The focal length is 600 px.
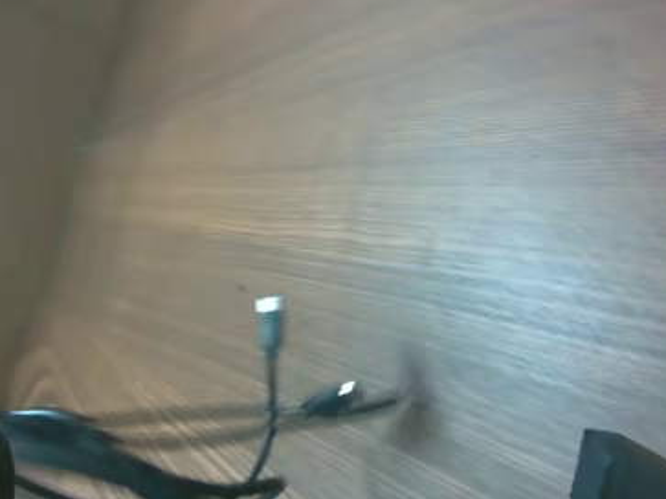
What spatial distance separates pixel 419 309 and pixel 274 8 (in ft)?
1.00

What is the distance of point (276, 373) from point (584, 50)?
8.80 inches

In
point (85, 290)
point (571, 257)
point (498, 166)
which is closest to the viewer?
point (571, 257)

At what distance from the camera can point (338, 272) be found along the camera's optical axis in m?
0.32

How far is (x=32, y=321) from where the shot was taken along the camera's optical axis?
80.3 centimetres

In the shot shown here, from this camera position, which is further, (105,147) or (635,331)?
(105,147)

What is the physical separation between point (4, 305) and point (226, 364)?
0.57 meters

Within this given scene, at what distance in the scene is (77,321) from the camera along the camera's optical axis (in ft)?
2.11

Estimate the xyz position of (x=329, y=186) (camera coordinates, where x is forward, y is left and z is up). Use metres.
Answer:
(0.347, 0.002, 0.037)

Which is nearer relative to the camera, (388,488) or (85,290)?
(388,488)

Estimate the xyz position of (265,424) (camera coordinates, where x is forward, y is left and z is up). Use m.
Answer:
(0.335, 0.039, -0.099)

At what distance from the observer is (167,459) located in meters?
0.41

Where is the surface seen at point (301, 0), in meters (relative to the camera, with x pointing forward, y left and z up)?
(0.433, 0.023, 0.183)

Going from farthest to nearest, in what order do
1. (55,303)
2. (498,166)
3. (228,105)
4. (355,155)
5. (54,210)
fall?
(54,210) > (55,303) > (228,105) > (355,155) > (498,166)

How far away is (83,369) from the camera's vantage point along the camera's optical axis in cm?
58.8

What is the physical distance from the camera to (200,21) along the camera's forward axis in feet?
1.92

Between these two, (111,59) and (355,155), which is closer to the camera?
(355,155)

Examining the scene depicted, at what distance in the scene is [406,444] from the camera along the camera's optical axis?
25.6 cm

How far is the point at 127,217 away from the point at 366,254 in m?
0.38

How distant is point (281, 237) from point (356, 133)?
81mm

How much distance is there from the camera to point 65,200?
0.83 meters

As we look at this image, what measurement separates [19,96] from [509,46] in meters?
0.73

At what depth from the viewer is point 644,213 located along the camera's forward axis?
20.5 centimetres
